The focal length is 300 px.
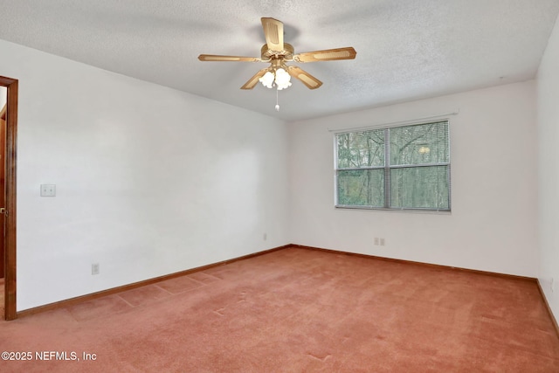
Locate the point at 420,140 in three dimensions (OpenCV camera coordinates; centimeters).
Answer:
(212, -70, 446)

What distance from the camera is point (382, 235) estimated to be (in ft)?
15.7

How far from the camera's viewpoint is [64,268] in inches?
116

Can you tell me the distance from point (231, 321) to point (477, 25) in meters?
3.17

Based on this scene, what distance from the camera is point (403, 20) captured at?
7.50 feet

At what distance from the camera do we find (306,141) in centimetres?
568

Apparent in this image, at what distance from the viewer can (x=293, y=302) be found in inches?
119

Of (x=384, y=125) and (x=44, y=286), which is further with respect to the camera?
(x=384, y=125)

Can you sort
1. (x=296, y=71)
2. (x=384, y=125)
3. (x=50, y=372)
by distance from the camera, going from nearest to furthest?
1. (x=50, y=372)
2. (x=296, y=71)
3. (x=384, y=125)

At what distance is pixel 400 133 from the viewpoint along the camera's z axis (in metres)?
4.64

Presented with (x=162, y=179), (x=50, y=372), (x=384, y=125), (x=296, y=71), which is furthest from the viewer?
(x=384, y=125)

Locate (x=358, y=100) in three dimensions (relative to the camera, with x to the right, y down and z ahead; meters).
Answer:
(1.18, -1.28, 4.42)

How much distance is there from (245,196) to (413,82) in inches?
117

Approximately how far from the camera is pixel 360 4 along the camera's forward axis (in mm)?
2094

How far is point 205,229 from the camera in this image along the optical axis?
170 inches

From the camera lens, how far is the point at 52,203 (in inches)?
114

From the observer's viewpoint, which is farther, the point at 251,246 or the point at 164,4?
the point at 251,246

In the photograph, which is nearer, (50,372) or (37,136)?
(50,372)

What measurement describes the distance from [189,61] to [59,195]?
6.11 feet

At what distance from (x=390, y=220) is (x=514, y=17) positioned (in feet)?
10.0

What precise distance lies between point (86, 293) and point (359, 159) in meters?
4.24

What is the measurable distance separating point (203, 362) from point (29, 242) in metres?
2.07

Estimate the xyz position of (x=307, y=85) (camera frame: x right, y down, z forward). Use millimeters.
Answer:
(269, -959, 2807)
